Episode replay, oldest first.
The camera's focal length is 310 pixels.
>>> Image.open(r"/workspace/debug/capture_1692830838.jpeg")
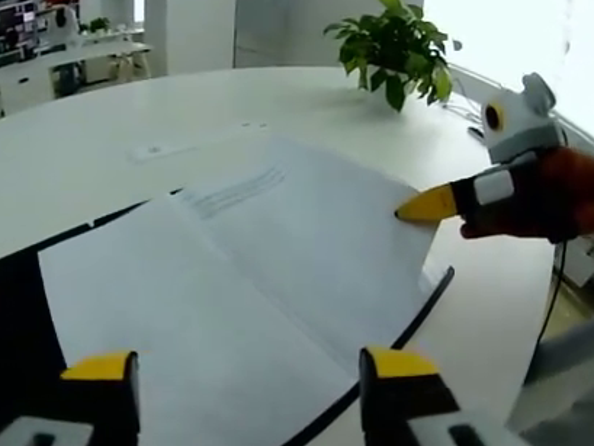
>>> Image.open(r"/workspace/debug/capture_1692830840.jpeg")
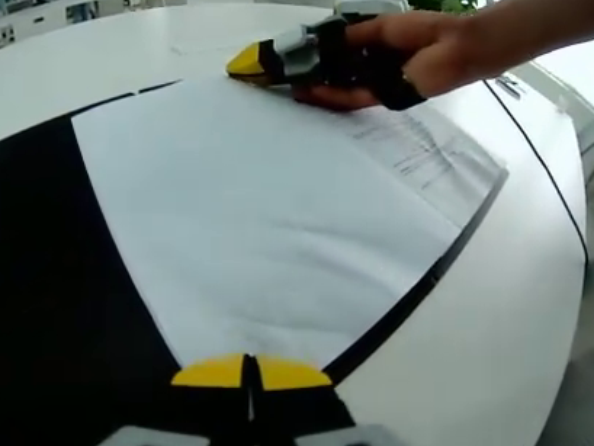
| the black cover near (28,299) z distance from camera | 10.9 cm |
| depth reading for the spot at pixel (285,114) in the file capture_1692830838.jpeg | 68.6 cm |
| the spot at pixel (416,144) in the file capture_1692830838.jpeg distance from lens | 66.4 cm |
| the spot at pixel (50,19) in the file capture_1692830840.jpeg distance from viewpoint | 116.6 cm |
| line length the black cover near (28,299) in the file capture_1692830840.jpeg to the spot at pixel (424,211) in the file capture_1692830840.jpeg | 25.2 cm |
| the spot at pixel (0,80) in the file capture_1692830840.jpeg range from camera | 28.8 cm |
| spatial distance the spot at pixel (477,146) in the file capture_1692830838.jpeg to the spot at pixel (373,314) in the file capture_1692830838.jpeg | 76.1 cm |
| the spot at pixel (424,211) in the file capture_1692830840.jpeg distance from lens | 20.4 cm |
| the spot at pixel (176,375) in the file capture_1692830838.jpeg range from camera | 19.4 cm |
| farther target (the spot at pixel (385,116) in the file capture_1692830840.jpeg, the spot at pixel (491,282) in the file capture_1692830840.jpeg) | the spot at pixel (385,116) in the file capture_1692830840.jpeg |
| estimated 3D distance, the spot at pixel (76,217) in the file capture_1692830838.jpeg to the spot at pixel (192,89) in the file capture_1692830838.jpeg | 62.7 cm |
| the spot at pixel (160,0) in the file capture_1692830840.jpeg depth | 184.7 cm |
